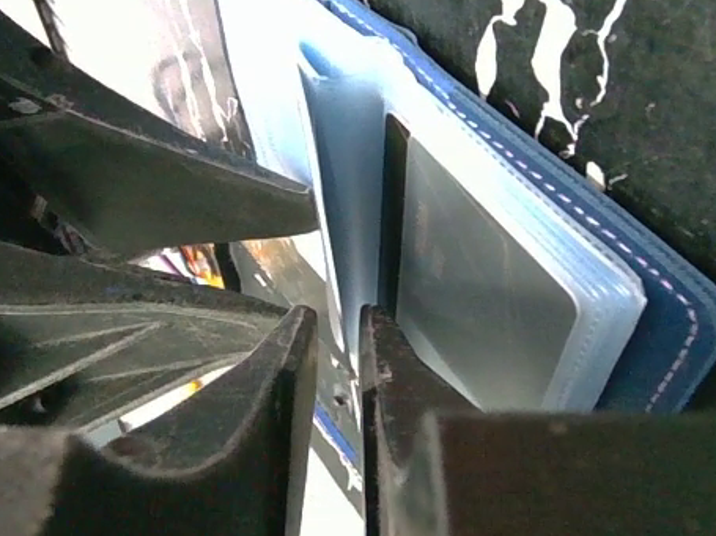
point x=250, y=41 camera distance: 0.173 m
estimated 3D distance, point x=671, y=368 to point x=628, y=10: 0.049 m
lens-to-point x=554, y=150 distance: 0.107 m
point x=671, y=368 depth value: 0.095 m
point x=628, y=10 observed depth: 0.083 m
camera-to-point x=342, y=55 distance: 0.136 m
